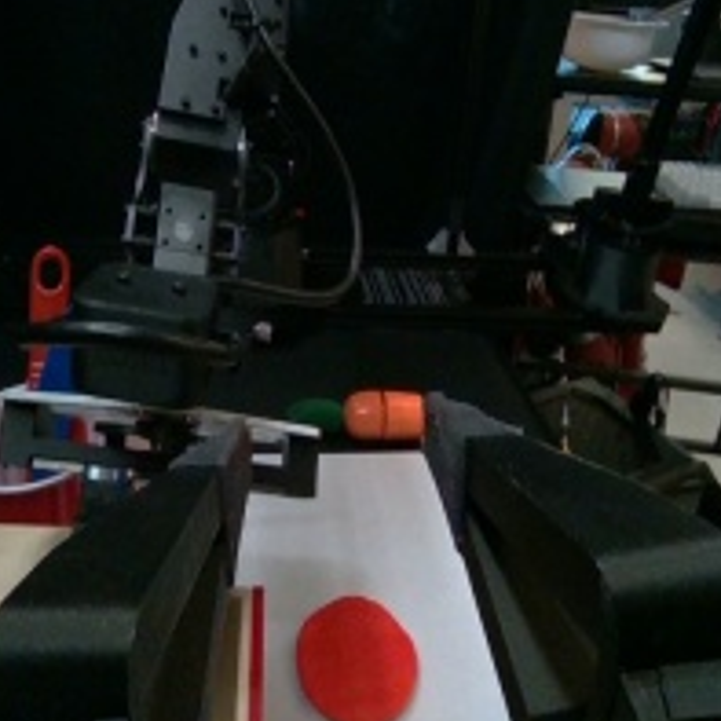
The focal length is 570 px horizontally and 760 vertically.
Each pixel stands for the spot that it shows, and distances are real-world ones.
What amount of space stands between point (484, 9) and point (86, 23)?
58.2 cm

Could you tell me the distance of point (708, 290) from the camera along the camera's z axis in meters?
3.577

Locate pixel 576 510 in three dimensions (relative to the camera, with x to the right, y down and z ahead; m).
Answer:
(0.033, 0.017, 0.088)

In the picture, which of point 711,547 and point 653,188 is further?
point 653,188

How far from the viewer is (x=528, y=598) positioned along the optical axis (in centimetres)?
11.5

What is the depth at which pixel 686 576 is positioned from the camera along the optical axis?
75 mm

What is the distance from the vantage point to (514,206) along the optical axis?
98.9cm

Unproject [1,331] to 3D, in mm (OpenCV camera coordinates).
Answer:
(-433, -26, 662)

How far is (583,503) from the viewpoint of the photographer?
3.55 inches

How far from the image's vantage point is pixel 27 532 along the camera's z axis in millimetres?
287

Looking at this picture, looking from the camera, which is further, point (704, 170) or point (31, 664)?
point (704, 170)

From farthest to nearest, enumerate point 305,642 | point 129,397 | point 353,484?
point 353,484 → point 305,642 → point 129,397

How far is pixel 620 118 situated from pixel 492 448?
2133 mm

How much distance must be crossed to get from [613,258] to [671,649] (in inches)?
31.32

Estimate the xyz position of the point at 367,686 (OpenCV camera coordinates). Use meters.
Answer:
(0.004, 0.150, 0.354)

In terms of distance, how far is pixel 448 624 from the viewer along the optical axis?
1.330 feet

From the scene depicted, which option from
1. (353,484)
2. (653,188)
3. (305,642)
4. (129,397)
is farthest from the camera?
(653,188)

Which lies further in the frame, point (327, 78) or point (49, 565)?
point (327, 78)

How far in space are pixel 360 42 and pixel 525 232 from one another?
1.328 feet

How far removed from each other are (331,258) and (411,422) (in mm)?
381

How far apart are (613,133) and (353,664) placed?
6.230 ft

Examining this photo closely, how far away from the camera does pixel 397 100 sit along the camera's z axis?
0.912 meters

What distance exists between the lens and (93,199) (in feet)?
2.886
